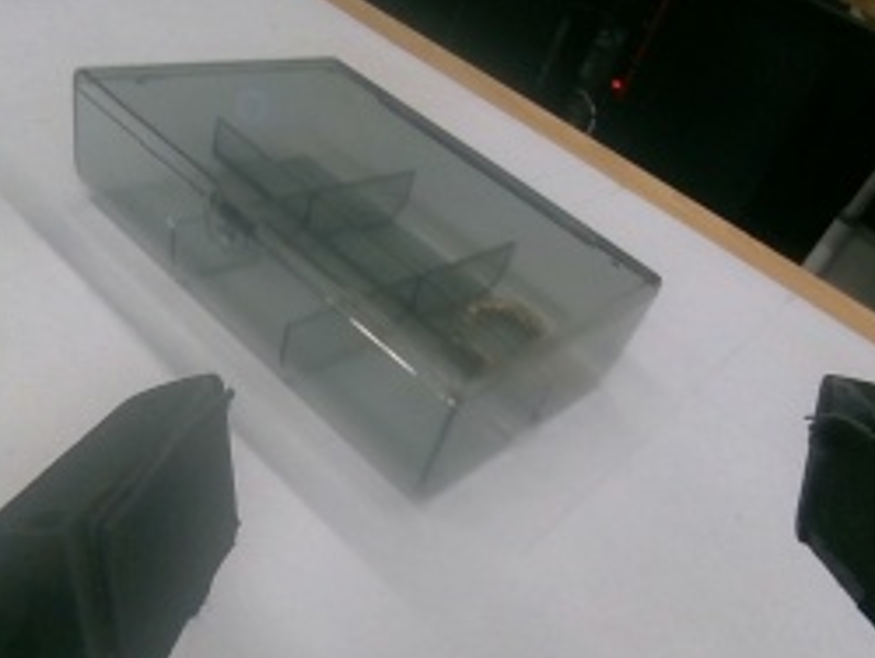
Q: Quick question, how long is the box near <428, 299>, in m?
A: 0.199 metres
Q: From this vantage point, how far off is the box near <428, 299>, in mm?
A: 284 millimetres
